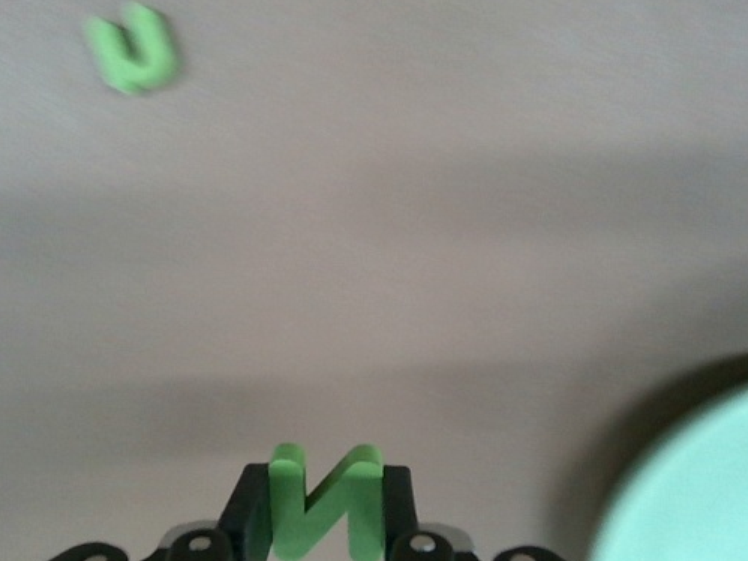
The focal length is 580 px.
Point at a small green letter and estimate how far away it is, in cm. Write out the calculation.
Pixel: (135, 54)
Edge pixels: (98, 63), (169, 35)
Span in pixels = √((169 - 98)² + (63 - 35)²) = 76 px
Physical span ≈ 2.6 cm
Distance = focal length · physical span / span in pixels = 580 · 2.6 / 76 = 19.8 cm
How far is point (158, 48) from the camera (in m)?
0.20
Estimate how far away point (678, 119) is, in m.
0.21
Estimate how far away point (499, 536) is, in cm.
26.7
